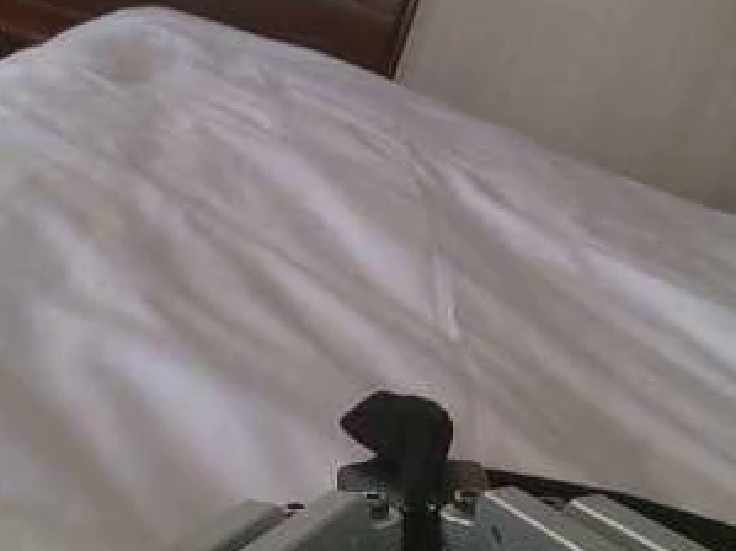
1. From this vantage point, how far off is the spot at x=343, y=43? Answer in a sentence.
Along the camera's viewing axis, the spot at x=343, y=43 is 287 centimetres out.
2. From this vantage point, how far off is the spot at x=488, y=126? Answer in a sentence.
Along the camera's viewing axis, the spot at x=488, y=126 is 136 centimetres out.
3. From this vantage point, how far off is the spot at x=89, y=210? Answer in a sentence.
Along the camera's viewing axis, the spot at x=89, y=210 is 54 centimetres out.
